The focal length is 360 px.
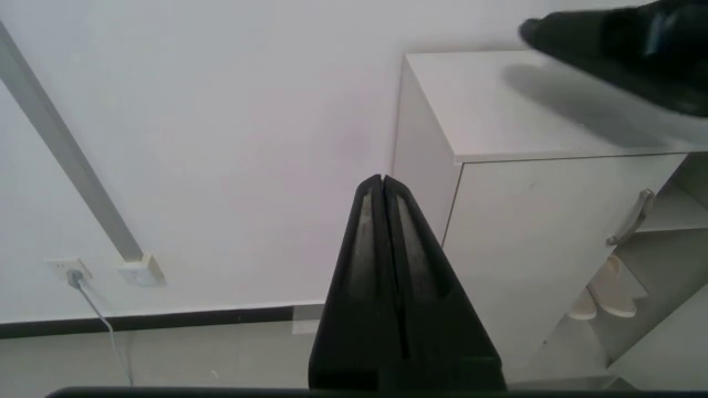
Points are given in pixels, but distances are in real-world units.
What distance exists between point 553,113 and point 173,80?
578mm

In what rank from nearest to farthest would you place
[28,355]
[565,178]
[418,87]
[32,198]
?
[565,178] → [418,87] → [32,198] → [28,355]

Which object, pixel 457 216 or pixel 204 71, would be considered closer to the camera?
pixel 457 216

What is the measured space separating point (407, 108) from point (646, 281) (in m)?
0.641

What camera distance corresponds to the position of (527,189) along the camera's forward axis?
416mm

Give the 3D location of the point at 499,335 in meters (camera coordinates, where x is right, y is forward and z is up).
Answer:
(0.278, 0.678, -0.254)

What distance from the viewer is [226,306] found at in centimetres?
103.3

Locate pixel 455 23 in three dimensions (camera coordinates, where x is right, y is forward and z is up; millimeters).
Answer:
(168, 589, 293)

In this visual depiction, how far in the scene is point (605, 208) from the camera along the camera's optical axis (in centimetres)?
45.8

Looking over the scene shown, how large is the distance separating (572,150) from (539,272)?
0.227m

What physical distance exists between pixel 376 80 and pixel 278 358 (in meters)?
0.812

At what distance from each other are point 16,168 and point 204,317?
1.896ft

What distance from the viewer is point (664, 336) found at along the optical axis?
0.728 m

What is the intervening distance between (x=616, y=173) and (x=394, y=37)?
381 millimetres

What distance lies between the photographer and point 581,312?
728 mm

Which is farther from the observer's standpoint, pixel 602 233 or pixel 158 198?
pixel 158 198

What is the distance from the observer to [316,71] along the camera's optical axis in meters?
0.614

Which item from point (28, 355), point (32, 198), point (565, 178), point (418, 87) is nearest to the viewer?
point (565, 178)

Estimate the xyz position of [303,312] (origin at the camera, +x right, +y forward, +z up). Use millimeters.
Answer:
(-147, 1073, -329)

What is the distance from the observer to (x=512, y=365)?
802mm

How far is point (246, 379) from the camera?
0.961m

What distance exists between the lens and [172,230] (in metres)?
0.817

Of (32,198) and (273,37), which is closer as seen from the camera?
(273,37)
